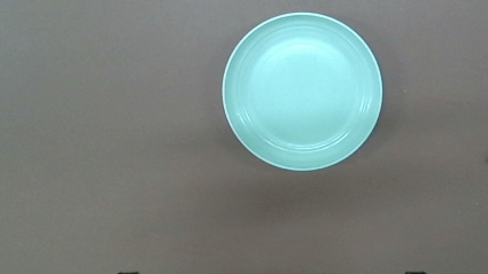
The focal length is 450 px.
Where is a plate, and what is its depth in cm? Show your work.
Pixel: (302, 85)
Endpoints: (223, 91), (381, 91)
Size in the image = 381 - 223 = 158 px
Real size ≈ 19.6 cm
Depth = focal length * real size / size in the image = 450 * 19.6 / 158 = 55.8 cm
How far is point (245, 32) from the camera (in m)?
0.564
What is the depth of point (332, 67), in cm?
56.3
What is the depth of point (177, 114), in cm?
58.3
